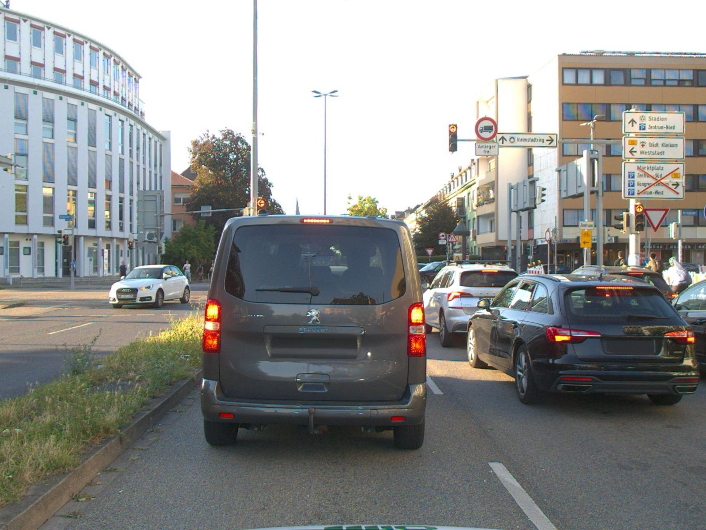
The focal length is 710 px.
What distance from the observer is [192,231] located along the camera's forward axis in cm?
7774

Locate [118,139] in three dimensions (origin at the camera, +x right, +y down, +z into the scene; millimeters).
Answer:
(-22764, -11573, 68758)

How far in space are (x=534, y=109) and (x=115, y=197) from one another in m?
40.2

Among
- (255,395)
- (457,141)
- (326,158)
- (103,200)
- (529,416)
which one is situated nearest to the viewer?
(255,395)

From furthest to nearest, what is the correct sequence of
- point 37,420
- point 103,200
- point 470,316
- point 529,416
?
point 103,200, point 470,316, point 529,416, point 37,420

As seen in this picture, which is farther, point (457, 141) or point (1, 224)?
point (1, 224)

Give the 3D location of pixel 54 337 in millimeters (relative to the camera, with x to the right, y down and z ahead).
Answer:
(-6370, 1474, 15118)

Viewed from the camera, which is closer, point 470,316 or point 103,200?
point 470,316

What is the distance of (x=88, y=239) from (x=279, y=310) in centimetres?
6568

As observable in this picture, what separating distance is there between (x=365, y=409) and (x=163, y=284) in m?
20.6

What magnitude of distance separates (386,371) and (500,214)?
63.4m

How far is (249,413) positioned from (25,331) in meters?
13.2

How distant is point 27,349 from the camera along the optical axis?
13.0 metres

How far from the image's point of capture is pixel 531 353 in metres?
8.09

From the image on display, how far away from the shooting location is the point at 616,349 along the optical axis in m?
7.32

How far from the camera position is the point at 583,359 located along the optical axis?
7.32m

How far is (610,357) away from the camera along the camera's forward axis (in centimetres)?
723

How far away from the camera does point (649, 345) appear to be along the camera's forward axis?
24.1ft

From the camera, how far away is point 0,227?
57206 mm

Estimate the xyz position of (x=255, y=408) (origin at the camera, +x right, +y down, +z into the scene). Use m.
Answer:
(-0.74, 1.03, 5.37)

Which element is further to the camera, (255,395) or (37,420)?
(37,420)

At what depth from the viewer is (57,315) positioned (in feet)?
71.5

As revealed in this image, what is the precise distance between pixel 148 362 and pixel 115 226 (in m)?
62.5
